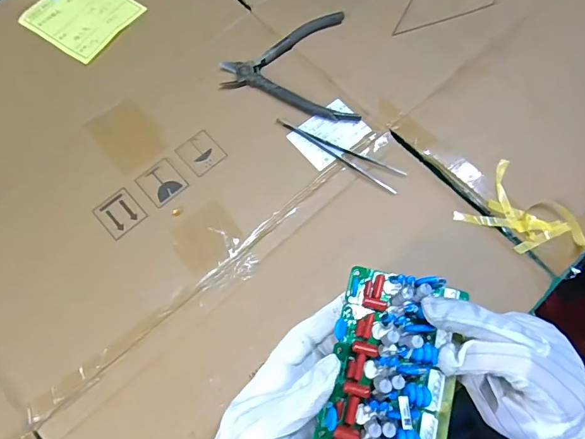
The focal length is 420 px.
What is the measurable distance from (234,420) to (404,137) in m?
0.292

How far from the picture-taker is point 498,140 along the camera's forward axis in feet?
1.330

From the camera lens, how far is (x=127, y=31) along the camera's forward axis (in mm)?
459

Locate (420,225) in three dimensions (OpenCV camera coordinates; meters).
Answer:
(0.116, 0.005, 0.382)

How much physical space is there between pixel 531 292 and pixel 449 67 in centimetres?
23.9

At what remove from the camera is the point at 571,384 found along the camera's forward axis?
24.3 centimetres

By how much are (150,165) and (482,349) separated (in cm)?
32.0

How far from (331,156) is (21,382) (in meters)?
0.326

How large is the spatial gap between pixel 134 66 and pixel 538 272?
442mm

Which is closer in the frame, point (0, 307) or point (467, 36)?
point (0, 307)

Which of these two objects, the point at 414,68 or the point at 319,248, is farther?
the point at 414,68

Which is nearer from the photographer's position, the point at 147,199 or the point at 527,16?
the point at 147,199

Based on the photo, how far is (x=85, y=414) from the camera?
1.079 ft

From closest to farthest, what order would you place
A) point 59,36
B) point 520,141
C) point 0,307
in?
point 0,307, point 520,141, point 59,36

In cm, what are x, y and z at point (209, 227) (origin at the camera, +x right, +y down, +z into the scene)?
(-7.5, 0.7, 37.9)

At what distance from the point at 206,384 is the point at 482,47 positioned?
432 mm

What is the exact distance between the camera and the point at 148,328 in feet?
1.158

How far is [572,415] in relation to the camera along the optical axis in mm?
241

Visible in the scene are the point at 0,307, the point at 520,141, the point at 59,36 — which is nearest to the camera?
the point at 0,307

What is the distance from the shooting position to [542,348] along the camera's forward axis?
0.247 m

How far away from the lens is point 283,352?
0.939ft

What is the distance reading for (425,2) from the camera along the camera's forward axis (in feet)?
1.537

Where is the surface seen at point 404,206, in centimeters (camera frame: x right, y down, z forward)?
(10.2, -1.2, 38.7)
